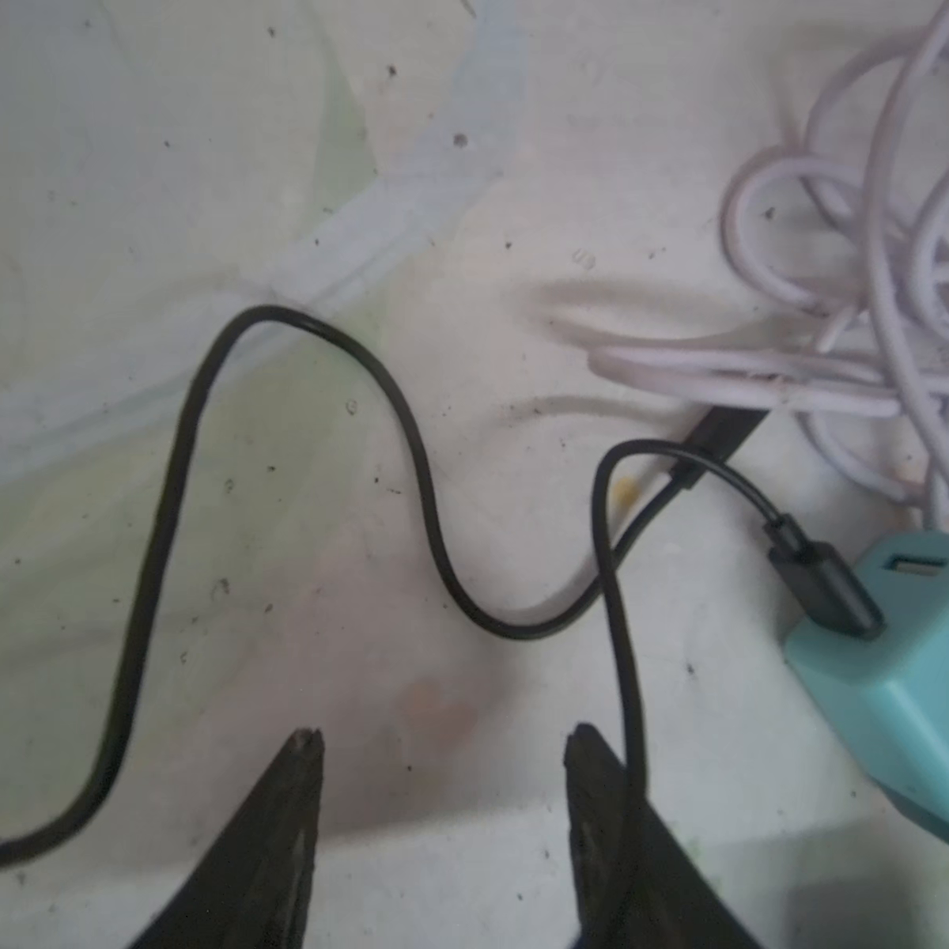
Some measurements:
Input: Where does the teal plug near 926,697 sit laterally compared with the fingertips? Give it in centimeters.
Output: Right by 8.8 centimeters
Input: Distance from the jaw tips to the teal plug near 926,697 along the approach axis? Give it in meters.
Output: About 0.007 meters
